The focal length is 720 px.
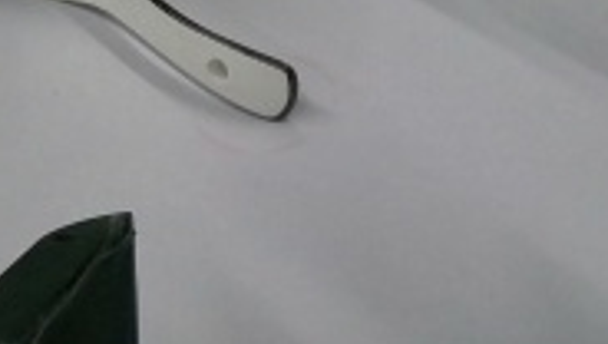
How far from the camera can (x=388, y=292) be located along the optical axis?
0.155 metres

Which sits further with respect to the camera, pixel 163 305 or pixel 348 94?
pixel 348 94

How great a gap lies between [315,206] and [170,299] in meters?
0.040

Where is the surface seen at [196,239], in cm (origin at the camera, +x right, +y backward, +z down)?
(-2.5, -16.9, 1.6)

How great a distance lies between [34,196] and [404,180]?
0.303 feet

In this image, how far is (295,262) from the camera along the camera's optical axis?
16.3 cm

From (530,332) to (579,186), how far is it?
0.140 feet

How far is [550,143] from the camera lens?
18.0cm

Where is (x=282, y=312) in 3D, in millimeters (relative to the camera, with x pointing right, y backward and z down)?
(-5, -154, 30)

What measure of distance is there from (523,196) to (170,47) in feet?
0.352

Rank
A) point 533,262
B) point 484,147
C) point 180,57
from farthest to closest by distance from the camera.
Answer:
1. point 180,57
2. point 484,147
3. point 533,262

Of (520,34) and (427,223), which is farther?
(520,34)

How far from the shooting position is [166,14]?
0.685 feet

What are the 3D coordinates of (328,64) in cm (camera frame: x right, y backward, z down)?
(0.7, -20.6, -3.0)

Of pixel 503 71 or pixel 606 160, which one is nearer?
pixel 606 160

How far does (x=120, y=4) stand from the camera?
0.720 feet

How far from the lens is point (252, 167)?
7.19 inches

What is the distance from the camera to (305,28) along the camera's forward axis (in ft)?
0.713

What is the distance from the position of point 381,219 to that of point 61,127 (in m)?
0.092

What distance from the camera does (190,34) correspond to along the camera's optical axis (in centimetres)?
20.4

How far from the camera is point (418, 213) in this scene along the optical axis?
169 millimetres

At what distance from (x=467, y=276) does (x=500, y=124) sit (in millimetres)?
48

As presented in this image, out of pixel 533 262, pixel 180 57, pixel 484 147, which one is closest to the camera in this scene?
pixel 533 262
